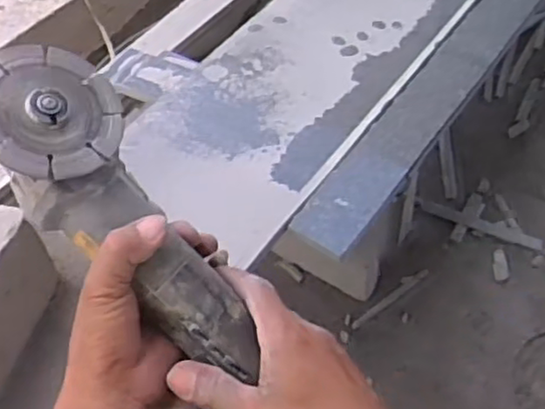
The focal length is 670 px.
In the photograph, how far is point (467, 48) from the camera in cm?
97.5

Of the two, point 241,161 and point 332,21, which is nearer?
point 241,161

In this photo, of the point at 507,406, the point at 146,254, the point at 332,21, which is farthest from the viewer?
the point at 332,21

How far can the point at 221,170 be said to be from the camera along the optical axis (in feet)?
2.784

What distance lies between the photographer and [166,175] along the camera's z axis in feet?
2.826

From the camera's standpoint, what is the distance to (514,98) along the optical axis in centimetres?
122.9

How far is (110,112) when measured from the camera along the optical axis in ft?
1.534

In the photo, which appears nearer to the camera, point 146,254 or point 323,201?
point 146,254

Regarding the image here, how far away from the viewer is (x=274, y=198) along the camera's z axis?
817 millimetres

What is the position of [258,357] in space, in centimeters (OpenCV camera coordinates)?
(-1.0, 9.9, 45.4)

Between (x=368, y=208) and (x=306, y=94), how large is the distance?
0.694ft

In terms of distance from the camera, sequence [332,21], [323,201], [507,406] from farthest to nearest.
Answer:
[332,21] → [507,406] → [323,201]

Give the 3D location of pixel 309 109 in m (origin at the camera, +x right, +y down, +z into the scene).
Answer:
(0.049, -0.129, 0.901)

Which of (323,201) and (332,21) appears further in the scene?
(332,21)

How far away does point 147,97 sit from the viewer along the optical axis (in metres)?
0.953

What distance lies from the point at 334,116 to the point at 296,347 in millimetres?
506

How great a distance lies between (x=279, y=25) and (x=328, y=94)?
0.177m

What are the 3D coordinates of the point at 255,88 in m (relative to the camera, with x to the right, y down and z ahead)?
(-0.024, -0.164, 0.934)

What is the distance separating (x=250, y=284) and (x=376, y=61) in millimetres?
577

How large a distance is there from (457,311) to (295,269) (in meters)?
0.238

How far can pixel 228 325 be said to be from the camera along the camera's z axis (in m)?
0.460

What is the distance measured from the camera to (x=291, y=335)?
17.31 inches

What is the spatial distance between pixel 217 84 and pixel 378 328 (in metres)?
0.409
